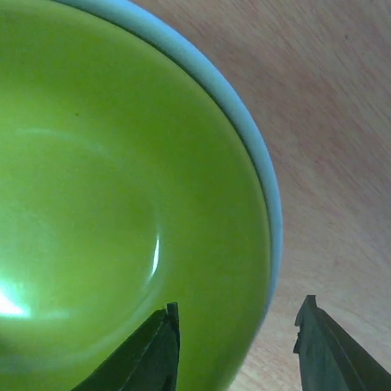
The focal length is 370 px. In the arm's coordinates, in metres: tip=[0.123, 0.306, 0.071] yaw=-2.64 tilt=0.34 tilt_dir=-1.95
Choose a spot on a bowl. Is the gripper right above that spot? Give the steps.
Bowl: at (108, 248)
Where the gripper would land: (215, 280)
Error right in the image ~ -0.036 m
Error up in the image ~ 0.005 m
Image right, in the arm's axes = (cos(yaw), sin(yaw)) = (cos(-2.64), sin(-2.64)) = (-0.877, -0.481)
Image up, in the arm's axes = (-sin(yaw), cos(yaw)) = (0.481, -0.877)
Move = error right * image right + error up * image up = -0.036 * (-0.877, -0.481) + 0.005 * (0.481, -0.877) = (0.034, 0.013) m
Goal = tip + move = (0.123, 0.306) + (0.034, 0.013) = (0.157, 0.319) m
Length of the move = sqrt(0.034**2 + 0.013**2) = 0.036 m
Lined up (within 0.02 m)? 0.036 >= 0.02, so no
